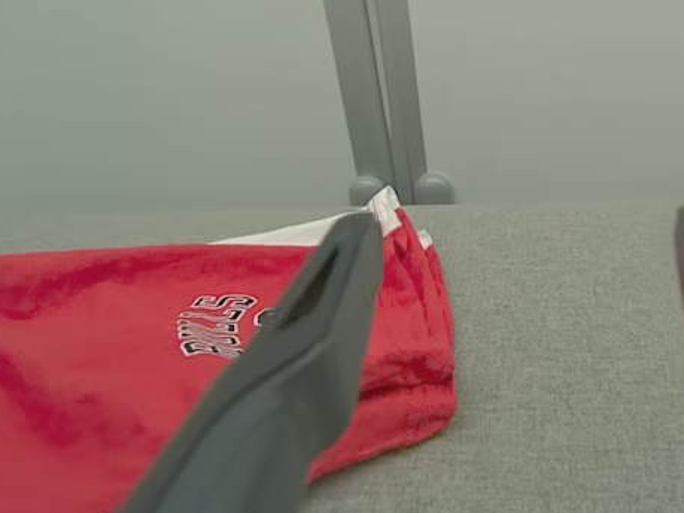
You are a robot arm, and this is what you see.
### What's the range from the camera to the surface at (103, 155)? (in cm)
83.1cm

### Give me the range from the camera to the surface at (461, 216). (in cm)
42.4cm

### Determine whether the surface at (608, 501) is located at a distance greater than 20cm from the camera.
Yes

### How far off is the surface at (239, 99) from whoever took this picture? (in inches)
29.5in

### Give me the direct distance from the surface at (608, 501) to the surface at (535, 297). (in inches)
4.6in

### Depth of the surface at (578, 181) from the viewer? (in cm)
70.0cm

